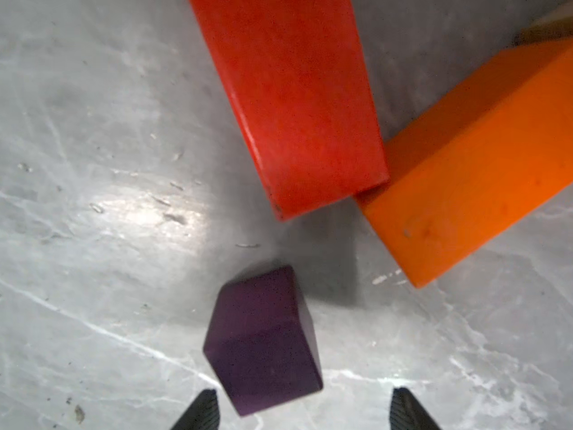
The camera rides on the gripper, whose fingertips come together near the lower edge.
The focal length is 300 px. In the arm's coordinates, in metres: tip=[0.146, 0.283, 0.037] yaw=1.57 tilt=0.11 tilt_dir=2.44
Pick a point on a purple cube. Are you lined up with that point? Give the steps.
Purple cube: at (261, 344)
Going straight down, the gripper lands at: (293, 407)
Error right in the picture ≈ -0.009 m
Error up in the picture ≈ 0.023 m
Picture right, in the arm's axes = (cos(yaw), sin(yaw)) = (cos(1.57), sin(1.57)) = (0.001, 1.000)
Picture up, in the arm's axes = (-sin(yaw), cos(yaw)) = (-1.000, 0.001)
Move = error right × picture right + error up × picture up = -0.009 × (0.001, 1.000) + 0.023 × (-1.000, 0.001) = (-0.023, -0.009) m
Goal = tip + move = (0.146, 0.283) + (-0.023, -0.009) = (0.123, 0.274) m
Distance to move = √((-0.023)² + (-0.009)²) = 0.025 m
Lined up (within 0.02 m)? 0.025 ≥ 0.02, so no
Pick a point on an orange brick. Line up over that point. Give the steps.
Orange brick: at (491, 157)
Going straight down, the gripper lands at: (293, 407)
Error right in the picture ≈ 0.049 m
Error up in the picture ≈ 0.071 m
Picture right, in the arm's axes = (cos(yaw), sin(yaw)) = (cos(1.57), sin(1.57)) = (0.001, 1.000)
Picture up, in the arm's axes = (-sin(yaw), cos(yaw)) = (-1.000, 0.001)
Move = error right × picture right + error up × picture up = 0.049 × (0.001, 1.000) + 0.071 × (-1.000, 0.001) = (-0.071, 0.049) m
Goal = tip + move = (0.146, 0.283) + (-0.071, 0.049) = (0.075, 0.332) m
Distance to move = √((-0.071)² + 0.049²) = 0.086 m
Lined up before the move (within 0.02 m)? 0.086 ≥ 0.02, so no
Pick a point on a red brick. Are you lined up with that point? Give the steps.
Red brick: at (291, 88)
Going straight down, the gripper lands at: (293, 407)
Error right in the picture ≈ -0.001 m
Error up in the picture ≈ 0.085 m
Picture right, in the arm's axes = (cos(yaw), sin(yaw)) = (cos(1.57), sin(1.57)) = (0.001, 1.000)
Picture up, in the arm's axes = (-sin(yaw), cos(yaw)) = (-1.000, 0.001)
Move = error right × picture right + error up × picture up = -0.001 × (0.001, 1.000) + 0.085 × (-1.000, 0.001) = (-0.085, -0.001) m
Goal = tip + move = (0.146, 0.283) + (-0.085, -0.001) = (0.061, 0.282) m
Distance to move = √((-0.085)² + (-0.001)²) = 0.085 m
Lined up (within 0.02 m)? 0.085 ≥ 0.02, so no
